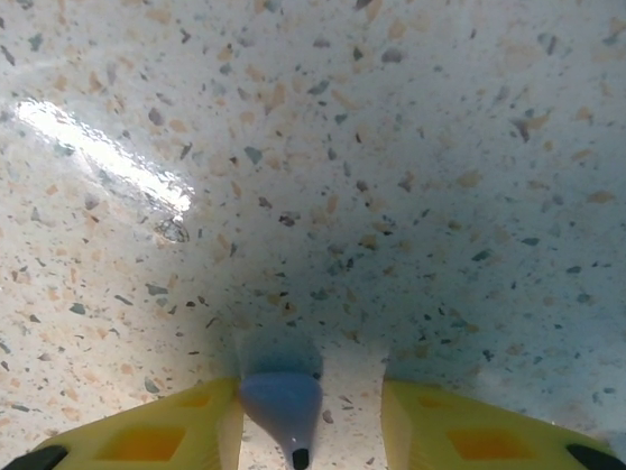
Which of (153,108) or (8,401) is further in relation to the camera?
(8,401)

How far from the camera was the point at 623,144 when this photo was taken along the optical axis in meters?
0.07

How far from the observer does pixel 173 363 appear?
0.296ft

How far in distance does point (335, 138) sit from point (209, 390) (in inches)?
2.07

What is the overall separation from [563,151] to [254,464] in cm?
9.2

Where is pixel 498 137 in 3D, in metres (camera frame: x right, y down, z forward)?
(0.028, -0.015, 0.067)

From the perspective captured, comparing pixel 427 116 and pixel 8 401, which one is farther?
pixel 8 401

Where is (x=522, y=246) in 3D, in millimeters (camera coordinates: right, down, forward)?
(35, 2, 75)

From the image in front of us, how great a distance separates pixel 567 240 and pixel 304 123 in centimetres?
4.8

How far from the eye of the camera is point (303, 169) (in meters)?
0.07

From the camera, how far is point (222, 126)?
6.9 cm

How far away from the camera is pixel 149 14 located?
6.3 cm

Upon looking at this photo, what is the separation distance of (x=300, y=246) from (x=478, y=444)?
0.145 ft

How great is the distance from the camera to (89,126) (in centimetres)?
7.0

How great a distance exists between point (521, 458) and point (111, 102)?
81 millimetres

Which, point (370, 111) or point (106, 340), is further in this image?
point (106, 340)

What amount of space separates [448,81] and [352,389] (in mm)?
61

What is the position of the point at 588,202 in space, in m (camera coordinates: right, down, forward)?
(0.044, -0.005, 0.071)

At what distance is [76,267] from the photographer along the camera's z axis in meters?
0.08

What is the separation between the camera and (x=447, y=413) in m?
0.07

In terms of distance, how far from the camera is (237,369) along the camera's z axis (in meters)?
0.09
